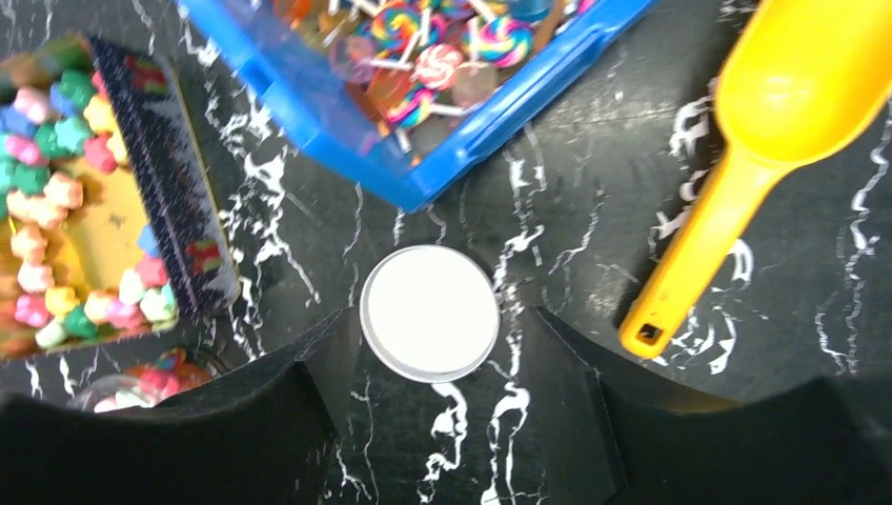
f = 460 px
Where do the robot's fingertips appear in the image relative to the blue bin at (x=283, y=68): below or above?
Below
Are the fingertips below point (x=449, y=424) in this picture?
No
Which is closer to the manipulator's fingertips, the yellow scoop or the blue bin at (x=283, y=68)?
blue bin
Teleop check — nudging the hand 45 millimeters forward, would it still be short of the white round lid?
Yes
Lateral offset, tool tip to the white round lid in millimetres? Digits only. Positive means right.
-8
